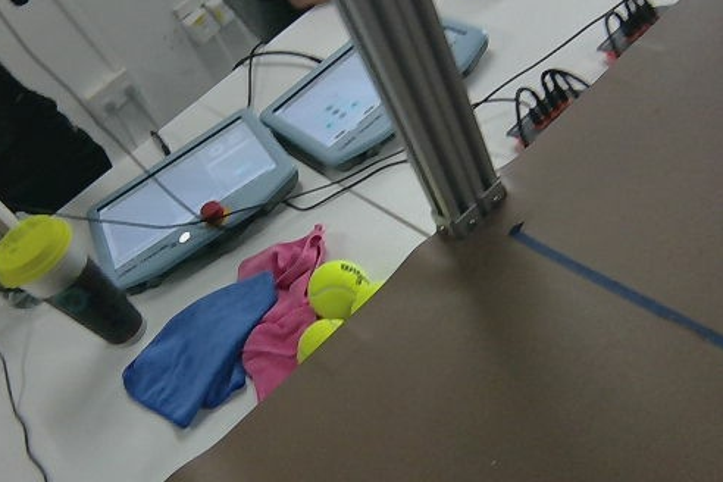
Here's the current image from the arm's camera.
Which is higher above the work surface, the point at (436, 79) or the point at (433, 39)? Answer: point at (433, 39)
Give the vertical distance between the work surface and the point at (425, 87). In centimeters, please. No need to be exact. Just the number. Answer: 16
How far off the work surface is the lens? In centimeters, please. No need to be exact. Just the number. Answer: 45
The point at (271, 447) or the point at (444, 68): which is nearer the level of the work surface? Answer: point at (271, 447)
